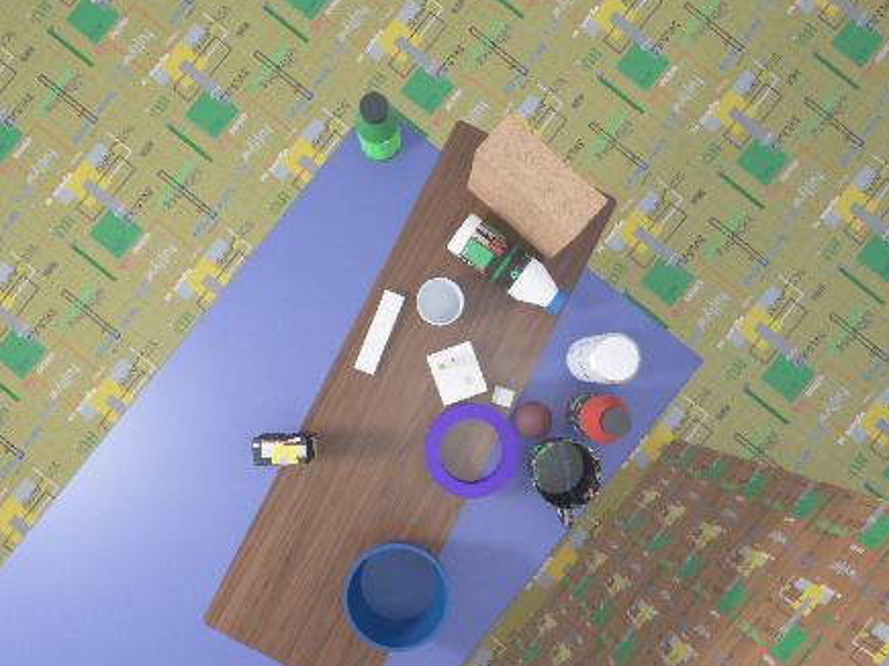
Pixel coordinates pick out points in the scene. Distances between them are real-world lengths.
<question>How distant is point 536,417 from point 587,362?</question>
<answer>107 millimetres.</answer>
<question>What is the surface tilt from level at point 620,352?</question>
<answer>1°.</answer>
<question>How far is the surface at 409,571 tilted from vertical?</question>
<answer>90°.</answer>
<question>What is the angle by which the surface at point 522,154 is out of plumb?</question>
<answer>90°.</answer>
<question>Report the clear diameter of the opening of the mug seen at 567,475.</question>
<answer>74 millimetres.</answer>
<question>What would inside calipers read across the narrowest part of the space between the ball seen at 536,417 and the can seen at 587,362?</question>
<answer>50 millimetres.</answer>
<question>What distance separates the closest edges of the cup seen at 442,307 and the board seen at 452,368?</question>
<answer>28 millimetres.</answer>
